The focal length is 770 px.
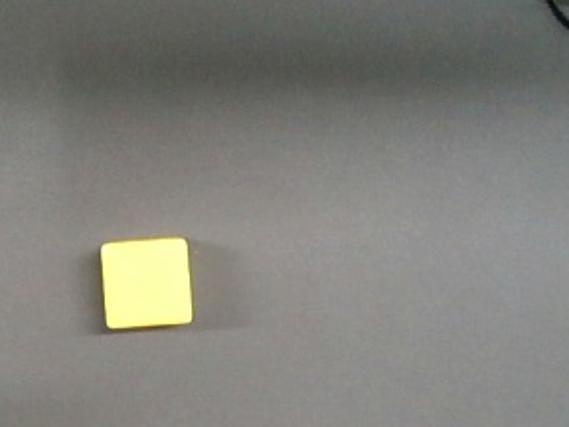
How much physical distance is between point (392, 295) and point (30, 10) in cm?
29.5

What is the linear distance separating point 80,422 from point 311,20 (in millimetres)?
299

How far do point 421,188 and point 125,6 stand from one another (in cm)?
22.2

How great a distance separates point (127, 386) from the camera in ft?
1.595

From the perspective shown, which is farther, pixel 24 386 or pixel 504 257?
pixel 504 257

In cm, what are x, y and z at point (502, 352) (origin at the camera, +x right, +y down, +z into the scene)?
(14.2, 9.3, 52.6)

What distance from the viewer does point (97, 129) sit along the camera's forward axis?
19.15 inches

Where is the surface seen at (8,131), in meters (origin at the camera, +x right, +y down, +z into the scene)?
(-0.176, -0.053, 0.478)

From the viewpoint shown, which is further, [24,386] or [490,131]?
[490,131]

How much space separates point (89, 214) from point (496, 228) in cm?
26.4

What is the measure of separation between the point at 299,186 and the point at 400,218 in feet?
0.225

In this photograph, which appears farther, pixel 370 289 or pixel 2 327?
pixel 370 289

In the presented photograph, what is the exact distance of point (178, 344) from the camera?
0.492 metres

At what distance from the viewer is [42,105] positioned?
48.1 centimetres

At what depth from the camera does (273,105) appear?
0.504m

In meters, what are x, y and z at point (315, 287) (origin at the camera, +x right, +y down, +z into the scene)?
(0.019, 0.049, 0.506)

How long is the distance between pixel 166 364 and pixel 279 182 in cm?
13.9

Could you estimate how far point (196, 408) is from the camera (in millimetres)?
493

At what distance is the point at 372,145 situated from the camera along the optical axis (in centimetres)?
51.4

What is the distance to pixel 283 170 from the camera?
0.505 m

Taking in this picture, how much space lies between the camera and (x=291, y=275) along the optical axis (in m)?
0.504
